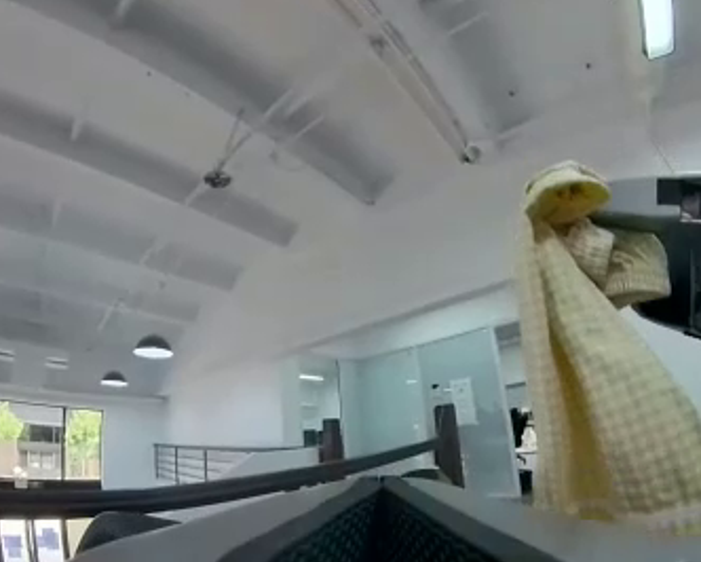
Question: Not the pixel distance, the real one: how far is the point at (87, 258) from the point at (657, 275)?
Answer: around 5.50 metres

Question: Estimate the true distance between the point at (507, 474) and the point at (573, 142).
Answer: around 4.21 metres

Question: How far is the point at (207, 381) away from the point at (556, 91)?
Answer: around 6.37 metres

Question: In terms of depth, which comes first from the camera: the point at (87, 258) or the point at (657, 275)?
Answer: the point at (657, 275)

